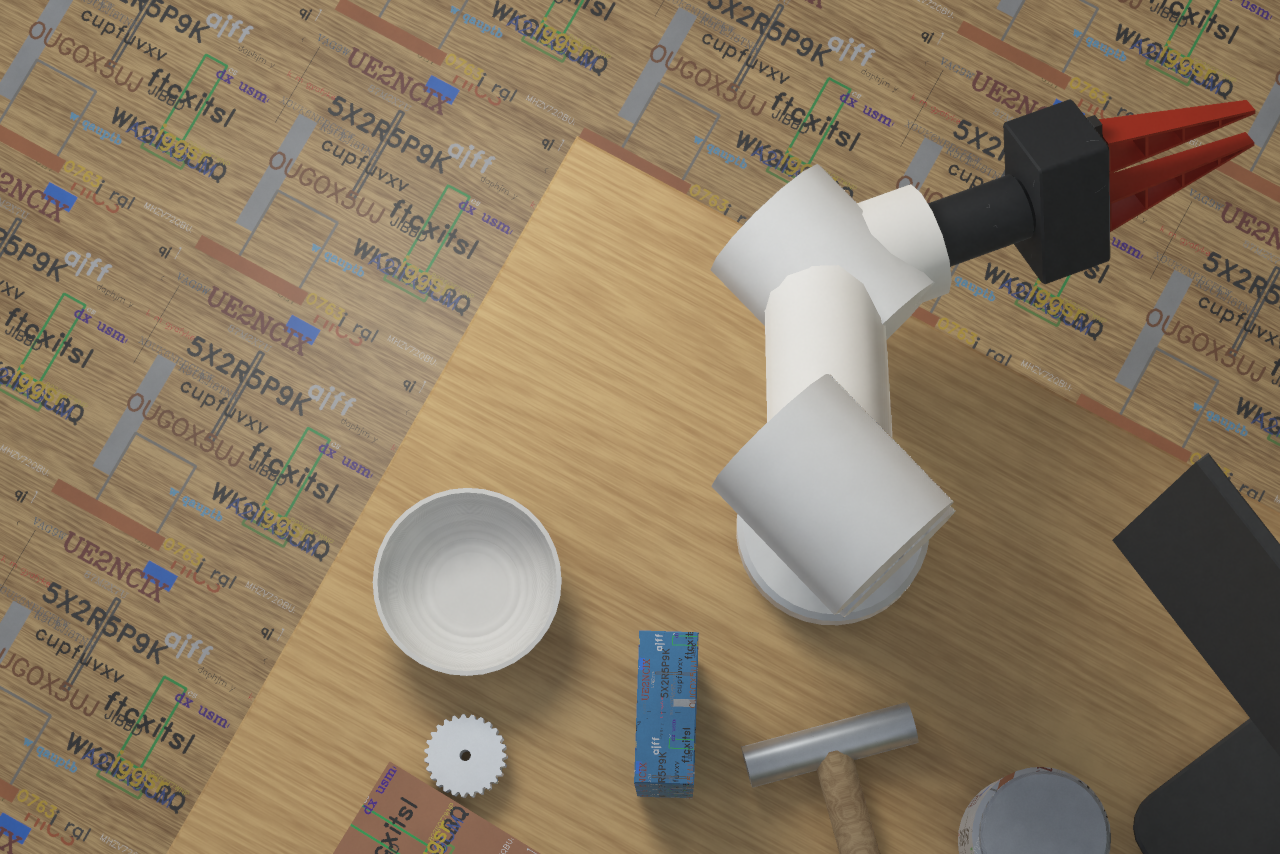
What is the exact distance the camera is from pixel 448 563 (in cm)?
204.1

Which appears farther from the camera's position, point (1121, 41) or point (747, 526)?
point (1121, 41)

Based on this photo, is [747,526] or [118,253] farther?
[118,253]

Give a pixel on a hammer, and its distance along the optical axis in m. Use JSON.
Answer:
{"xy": [835, 766], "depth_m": 1.996}

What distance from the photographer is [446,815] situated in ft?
6.540

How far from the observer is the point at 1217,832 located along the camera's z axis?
6.567 feet

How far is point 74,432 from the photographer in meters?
2.722

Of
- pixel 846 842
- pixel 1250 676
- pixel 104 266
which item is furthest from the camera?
pixel 104 266

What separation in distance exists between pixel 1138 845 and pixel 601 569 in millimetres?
387

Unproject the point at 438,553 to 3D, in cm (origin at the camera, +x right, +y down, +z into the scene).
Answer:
(-13.1, 8.2, 204.2)

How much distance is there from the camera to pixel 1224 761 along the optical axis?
200.9 cm

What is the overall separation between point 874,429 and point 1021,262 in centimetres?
98.3

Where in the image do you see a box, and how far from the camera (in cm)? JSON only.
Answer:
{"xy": [666, 714], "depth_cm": 185.9}

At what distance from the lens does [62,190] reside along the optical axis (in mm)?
2758

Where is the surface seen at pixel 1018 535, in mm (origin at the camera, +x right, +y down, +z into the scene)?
(246, 71, 2044)

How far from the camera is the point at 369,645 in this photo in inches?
80.20

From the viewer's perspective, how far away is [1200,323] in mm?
2727

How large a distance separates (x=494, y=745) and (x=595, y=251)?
333mm

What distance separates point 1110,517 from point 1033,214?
225mm
